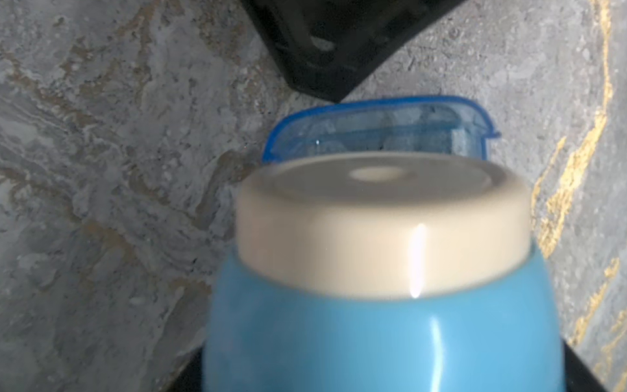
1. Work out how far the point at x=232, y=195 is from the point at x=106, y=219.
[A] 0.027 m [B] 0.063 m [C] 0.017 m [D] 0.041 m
D
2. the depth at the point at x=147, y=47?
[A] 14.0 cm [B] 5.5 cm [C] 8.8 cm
A
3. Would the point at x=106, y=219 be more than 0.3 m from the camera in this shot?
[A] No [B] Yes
A
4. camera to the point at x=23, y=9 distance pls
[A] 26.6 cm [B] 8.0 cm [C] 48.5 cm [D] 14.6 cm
D
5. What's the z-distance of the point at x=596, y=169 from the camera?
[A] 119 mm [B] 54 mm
A
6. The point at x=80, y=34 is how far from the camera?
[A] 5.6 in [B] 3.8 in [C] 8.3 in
A
